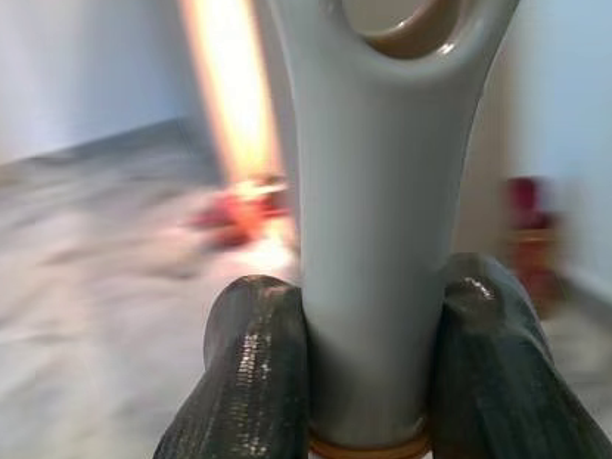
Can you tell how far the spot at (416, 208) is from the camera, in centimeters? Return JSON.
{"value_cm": 7.1}
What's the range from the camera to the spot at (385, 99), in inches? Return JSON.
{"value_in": 2.5}
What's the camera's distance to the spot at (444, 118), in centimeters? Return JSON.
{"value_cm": 6.7}
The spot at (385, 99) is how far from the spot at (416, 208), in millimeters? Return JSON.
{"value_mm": 14}
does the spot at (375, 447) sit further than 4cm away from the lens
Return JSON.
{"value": true}
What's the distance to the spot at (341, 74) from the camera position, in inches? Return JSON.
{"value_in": 2.5}
